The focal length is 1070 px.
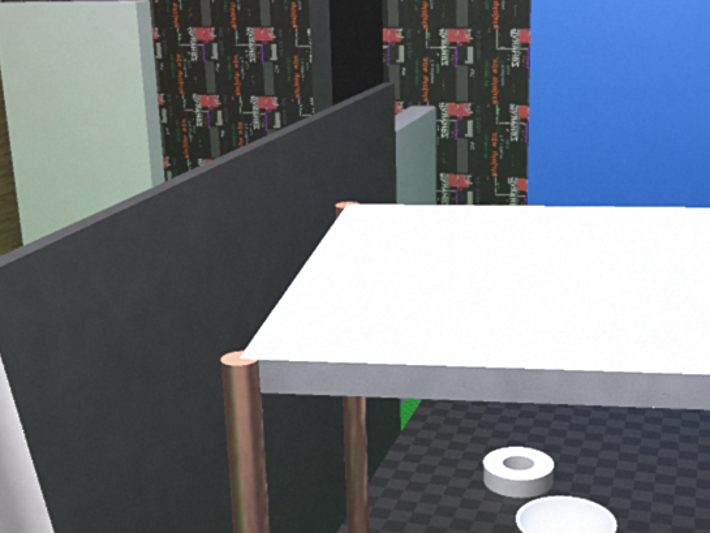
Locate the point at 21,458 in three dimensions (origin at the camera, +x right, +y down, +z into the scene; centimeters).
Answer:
(-7.3, 4.2, 23.4)

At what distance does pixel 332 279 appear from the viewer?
2.062 feet

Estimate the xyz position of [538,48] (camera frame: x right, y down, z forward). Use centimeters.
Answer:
(32.0, -37.8, 186.9)

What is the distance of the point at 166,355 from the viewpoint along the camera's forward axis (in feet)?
3.921

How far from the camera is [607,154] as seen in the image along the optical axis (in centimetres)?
188.3

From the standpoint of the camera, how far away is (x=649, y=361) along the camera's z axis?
494mm

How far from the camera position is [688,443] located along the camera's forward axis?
1.110m

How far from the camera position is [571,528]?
3.101 ft

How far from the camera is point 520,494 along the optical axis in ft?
3.321

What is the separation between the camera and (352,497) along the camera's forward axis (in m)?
0.867

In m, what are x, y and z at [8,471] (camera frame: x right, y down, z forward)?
(-0.073, 0.043, 0.227)

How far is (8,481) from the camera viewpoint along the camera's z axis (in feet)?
0.741
